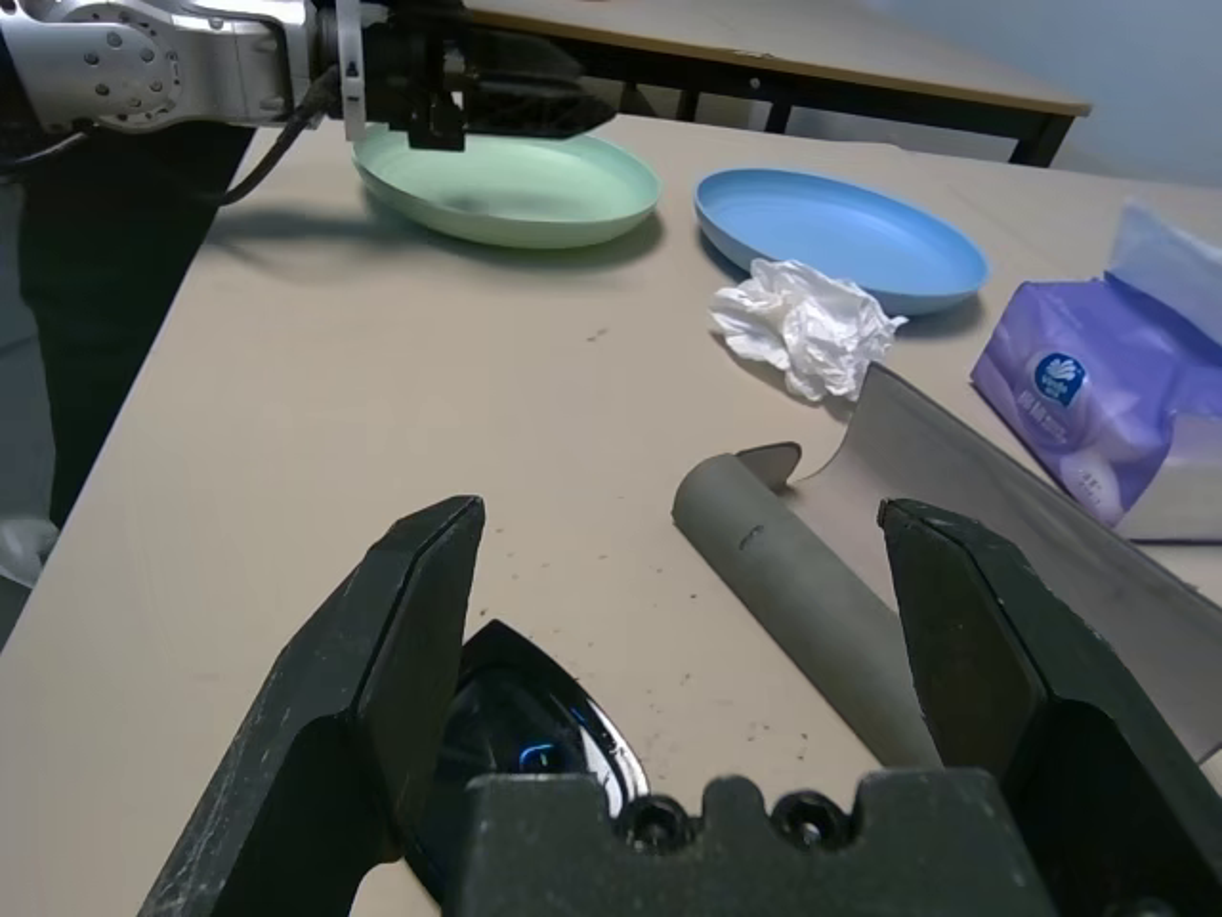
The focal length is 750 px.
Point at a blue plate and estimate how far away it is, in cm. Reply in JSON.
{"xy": [854, 234], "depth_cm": 52.2}
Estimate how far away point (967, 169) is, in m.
0.786
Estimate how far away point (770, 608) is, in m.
0.231
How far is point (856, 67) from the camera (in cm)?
121.6
